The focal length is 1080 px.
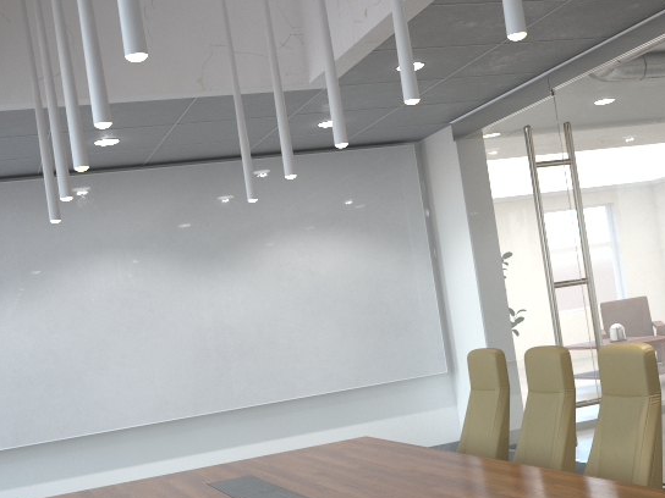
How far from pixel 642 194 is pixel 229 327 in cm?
454

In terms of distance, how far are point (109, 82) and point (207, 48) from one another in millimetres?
752

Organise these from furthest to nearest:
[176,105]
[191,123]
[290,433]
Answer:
[290,433], [191,123], [176,105]

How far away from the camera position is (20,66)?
755cm

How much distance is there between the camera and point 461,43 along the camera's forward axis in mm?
7607

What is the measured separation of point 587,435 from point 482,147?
2958 millimetres

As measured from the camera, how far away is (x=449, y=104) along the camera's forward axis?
32.5 ft

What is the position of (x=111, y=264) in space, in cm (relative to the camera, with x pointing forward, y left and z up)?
(1055, 212, -15)

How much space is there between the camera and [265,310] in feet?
36.0

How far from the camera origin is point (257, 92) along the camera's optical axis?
323 inches

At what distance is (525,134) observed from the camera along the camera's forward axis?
361 inches

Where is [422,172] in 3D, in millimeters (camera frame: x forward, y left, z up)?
(11868, -985, 831)

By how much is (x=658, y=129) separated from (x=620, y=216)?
0.84 meters

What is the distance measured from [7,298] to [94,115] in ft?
20.7

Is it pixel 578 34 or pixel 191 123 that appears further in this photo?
pixel 191 123

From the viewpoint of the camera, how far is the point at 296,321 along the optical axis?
36.2 ft

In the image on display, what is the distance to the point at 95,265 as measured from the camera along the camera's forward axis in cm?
1051

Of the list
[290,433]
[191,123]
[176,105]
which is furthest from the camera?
[290,433]

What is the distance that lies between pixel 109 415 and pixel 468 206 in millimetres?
4047

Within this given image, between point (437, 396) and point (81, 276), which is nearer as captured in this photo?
point (81, 276)

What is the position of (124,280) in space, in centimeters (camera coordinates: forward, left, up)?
(1057, 201, -31)

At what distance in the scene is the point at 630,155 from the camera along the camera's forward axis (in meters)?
8.07

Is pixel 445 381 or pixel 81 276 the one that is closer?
pixel 81 276
